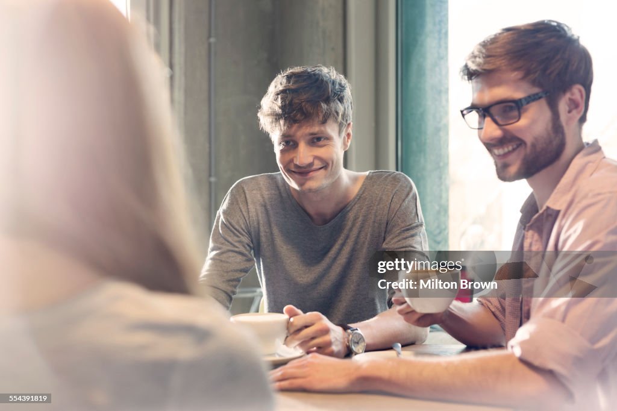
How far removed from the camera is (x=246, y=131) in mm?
1980

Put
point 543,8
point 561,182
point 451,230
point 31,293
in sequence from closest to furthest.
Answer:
point 31,293, point 561,182, point 543,8, point 451,230

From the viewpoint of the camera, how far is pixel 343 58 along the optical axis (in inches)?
75.8

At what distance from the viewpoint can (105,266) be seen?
0.96ft

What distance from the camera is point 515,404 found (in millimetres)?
592

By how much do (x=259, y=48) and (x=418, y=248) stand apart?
1120mm

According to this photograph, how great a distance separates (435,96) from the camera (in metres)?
1.85

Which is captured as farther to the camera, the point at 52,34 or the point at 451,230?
the point at 451,230

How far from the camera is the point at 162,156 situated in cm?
33

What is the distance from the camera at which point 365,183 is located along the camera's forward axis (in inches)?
51.1

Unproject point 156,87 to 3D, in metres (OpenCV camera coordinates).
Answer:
(-0.08, -0.07, 0.34)

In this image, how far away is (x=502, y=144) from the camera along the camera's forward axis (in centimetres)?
84

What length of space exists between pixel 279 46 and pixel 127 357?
1851 millimetres

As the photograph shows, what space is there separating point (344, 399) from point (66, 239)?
1.34 feet

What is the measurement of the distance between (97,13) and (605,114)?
3.30 ft

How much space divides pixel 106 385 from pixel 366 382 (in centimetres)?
41

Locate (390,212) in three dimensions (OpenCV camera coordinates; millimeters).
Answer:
(168, 14, 1226)

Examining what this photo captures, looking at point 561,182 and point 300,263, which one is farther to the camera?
point 300,263

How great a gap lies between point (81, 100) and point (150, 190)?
0.06 m

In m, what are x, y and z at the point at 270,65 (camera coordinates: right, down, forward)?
(-0.13, -0.47, 2.02)

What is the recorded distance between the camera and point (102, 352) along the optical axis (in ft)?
0.89

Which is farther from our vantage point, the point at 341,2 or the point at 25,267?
the point at 341,2

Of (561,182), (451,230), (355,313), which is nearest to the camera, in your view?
(561,182)
